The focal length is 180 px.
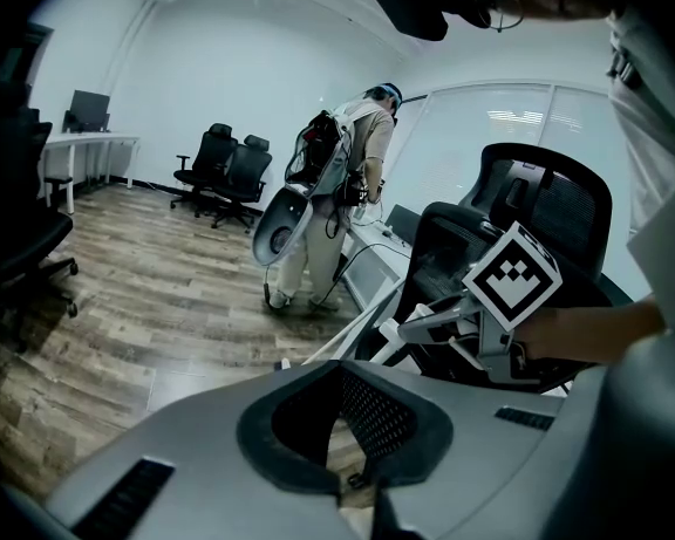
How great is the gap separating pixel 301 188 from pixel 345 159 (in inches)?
9.89

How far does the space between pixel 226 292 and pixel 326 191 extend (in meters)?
1.00

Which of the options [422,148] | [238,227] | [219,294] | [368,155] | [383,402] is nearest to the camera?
[383,402]

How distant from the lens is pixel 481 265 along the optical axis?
0.409 ft

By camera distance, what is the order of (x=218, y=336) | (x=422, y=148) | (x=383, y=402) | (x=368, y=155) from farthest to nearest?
(x=422, y=148) > (x=218, y=336) > (x=368, y=155) > (x=383, y=402)

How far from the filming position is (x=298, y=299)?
1501 mm

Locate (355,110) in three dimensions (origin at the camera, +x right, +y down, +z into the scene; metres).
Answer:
(0.082, -0.801, 0.715)

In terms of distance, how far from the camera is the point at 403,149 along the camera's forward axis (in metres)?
1.68

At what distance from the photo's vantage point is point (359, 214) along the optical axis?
136.4 centimetres

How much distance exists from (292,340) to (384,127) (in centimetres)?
132.5

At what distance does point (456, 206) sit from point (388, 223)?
1.32m

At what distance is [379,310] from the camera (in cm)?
75.4

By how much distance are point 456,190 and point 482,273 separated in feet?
4.62

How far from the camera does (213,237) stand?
1.70 meters

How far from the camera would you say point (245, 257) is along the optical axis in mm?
1668

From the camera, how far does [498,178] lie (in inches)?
11.12

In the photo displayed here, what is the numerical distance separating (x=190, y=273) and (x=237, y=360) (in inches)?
31.87

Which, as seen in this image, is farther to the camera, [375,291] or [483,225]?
[375,291]

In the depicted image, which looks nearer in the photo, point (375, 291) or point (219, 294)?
point (219, 294)

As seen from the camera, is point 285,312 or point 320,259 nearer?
point 320,259

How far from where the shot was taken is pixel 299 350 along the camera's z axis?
41.89 inches

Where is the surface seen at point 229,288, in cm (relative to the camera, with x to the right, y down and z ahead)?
(-82.1, 13.8, 122.9)

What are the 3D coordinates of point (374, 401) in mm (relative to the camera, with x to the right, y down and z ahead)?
(17, 62, 70)
